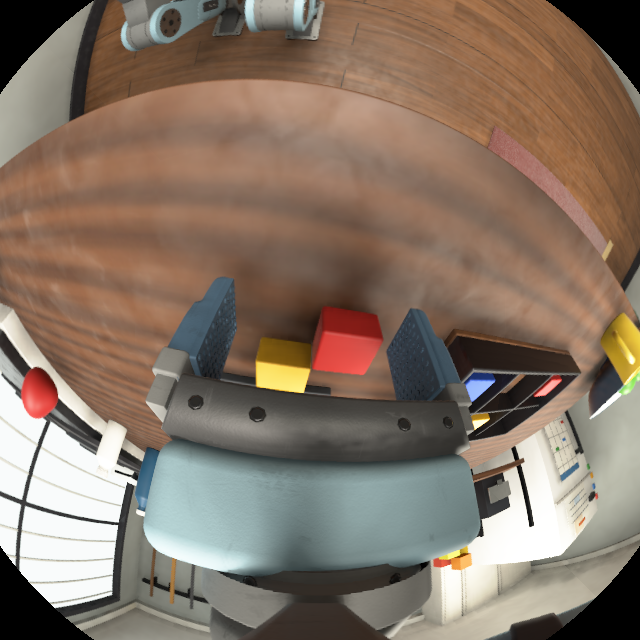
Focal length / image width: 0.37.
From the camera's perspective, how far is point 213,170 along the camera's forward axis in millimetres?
98

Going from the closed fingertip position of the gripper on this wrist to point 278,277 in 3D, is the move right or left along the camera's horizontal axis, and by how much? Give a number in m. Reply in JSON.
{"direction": "left", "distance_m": 0.026}

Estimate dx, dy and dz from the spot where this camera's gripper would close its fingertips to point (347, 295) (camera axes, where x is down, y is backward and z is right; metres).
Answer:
(-0.015, -0.022, 0.018)

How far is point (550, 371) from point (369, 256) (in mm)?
233

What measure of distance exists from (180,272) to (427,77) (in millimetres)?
1150

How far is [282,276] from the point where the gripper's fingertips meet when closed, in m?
0.037

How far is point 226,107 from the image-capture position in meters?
0.075

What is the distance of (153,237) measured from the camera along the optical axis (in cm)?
12.0

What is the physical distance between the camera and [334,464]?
2.10 inches

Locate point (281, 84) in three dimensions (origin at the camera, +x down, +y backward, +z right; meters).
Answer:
(-0.109, -0.069, -0.018)

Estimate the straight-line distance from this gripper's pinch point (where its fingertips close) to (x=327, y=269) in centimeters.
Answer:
3.2

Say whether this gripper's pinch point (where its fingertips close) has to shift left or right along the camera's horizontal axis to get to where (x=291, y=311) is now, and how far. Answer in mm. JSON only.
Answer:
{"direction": "left", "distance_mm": 20}

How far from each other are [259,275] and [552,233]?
22.0 cm

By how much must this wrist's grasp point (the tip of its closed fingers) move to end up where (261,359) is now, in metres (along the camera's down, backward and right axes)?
(0.029, -0.032, -0.041)

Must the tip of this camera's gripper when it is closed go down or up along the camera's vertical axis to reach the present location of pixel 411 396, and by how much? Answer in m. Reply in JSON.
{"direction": "down", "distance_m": 0.039}

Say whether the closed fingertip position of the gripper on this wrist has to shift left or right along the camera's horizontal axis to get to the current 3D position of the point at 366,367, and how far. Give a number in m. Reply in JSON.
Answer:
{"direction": "right", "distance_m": 0.033}

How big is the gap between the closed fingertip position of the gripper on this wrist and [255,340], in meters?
0.075

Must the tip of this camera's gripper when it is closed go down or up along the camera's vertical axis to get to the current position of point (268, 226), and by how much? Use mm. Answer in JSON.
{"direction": "up", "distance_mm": 51}

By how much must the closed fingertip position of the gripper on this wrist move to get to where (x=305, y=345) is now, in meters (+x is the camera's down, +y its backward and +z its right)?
(0.020, -0.050, -0.011)

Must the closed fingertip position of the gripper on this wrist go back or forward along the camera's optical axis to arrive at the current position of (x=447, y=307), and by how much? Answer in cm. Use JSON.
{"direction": "forward", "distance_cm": 2.8}
